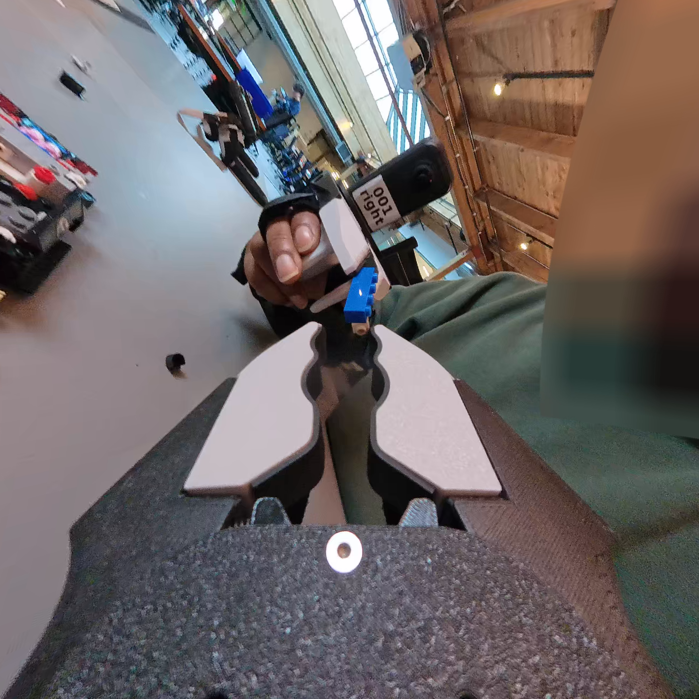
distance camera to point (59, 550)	9.6 centimeters
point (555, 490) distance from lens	6.3 centimeters
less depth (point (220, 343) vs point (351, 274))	point (351, 274)
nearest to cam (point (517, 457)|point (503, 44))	point (517, 457)
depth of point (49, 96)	22.8 centimeters
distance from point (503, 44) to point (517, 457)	495.1 centimeters
